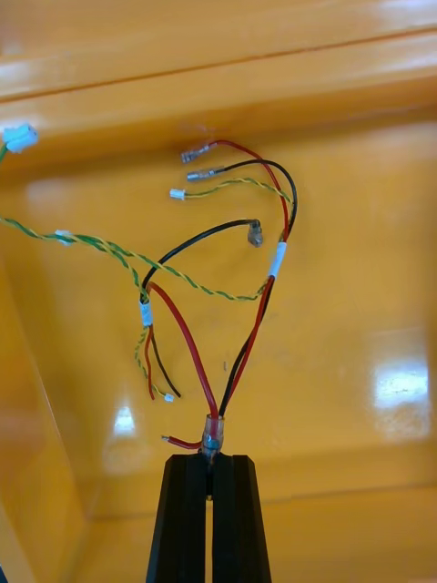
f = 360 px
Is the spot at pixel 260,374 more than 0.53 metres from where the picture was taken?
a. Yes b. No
b
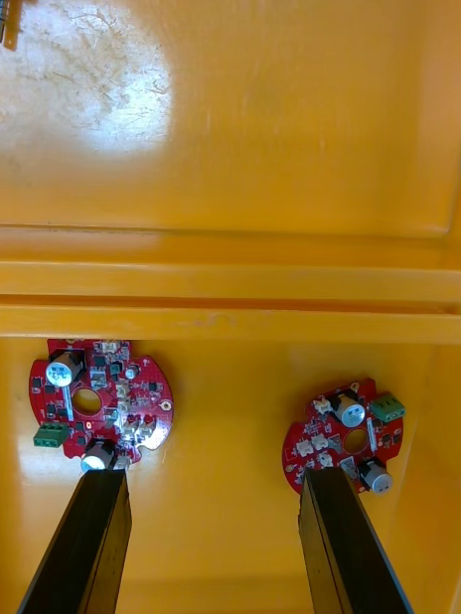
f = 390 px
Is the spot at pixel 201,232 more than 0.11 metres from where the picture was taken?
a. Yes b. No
a
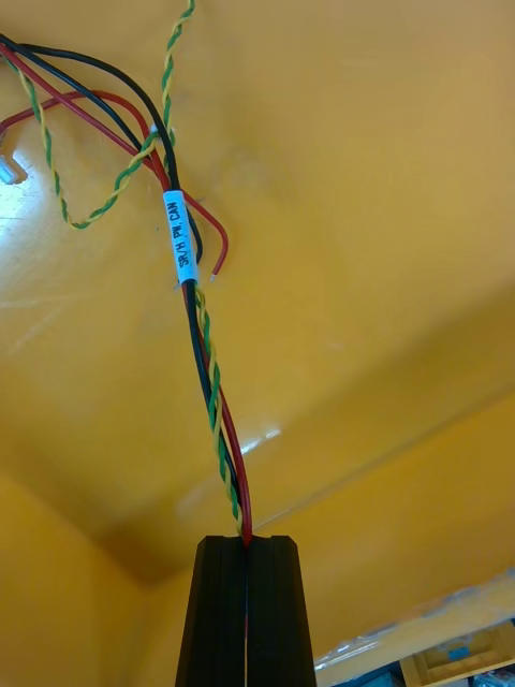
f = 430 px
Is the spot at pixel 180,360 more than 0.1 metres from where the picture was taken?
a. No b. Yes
b
